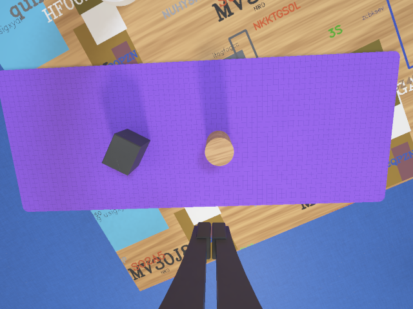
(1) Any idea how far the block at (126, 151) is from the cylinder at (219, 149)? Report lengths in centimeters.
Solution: Straight line: 13.8 centimetres.
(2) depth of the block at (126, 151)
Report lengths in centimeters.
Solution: I'd say 38.8 centimetres.
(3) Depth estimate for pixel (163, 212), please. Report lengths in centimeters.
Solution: About 47.6 centimetres from the camera.
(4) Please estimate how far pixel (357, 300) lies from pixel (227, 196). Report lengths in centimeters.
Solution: The distance is about 135.8 centimetres.
